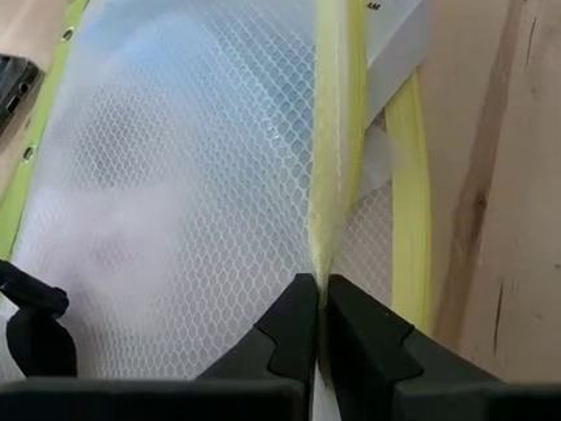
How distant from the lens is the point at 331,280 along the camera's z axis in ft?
0.323

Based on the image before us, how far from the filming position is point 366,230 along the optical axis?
0.521ft

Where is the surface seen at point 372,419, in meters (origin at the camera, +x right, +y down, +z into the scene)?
(0.014, 0.033, 0.066)

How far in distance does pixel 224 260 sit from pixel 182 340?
3.5 centimetres

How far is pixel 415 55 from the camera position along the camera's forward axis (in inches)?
6.78

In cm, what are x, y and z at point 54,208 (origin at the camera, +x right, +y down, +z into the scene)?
(-11.8, -0.1, 22.1)

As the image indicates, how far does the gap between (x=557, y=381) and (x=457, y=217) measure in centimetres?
6.3

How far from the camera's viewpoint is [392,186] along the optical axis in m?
0.165

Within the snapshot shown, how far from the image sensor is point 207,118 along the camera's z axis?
0.586ft

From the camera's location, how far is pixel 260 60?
6.58 inches

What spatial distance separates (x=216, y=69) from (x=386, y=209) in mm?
91

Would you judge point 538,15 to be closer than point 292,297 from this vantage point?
No

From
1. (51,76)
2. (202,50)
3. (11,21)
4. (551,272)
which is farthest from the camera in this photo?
(11,21)

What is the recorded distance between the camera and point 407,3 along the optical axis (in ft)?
0.510

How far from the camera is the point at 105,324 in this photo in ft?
0.593

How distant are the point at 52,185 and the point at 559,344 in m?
0.238

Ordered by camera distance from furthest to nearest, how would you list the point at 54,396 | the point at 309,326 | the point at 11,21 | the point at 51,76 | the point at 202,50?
the point at 11,21 > the point at 51,76 > the point at 202,50 > the point at 309,326 > the point at 54,396

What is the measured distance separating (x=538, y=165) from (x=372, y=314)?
12.0cm

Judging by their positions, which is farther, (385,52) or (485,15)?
(485,15)

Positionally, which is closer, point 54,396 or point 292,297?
point 54,396

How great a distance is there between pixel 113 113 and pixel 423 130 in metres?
0.148

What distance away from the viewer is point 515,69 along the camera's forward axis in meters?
0.182

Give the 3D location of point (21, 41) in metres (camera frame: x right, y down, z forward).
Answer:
(-0.210, -0.137, 0.344)
